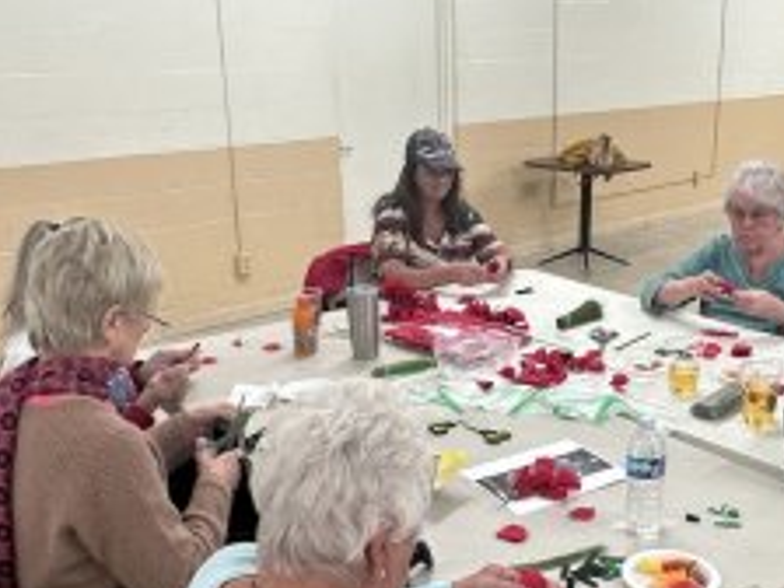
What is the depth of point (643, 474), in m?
1.541
